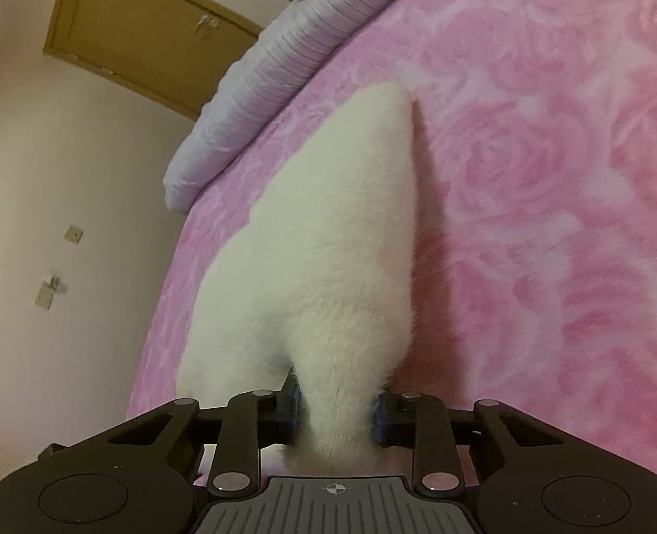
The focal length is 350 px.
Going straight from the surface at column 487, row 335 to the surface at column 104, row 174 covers seven feet.
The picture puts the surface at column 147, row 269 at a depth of six feet.
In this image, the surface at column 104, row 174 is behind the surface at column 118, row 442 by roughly six feet.
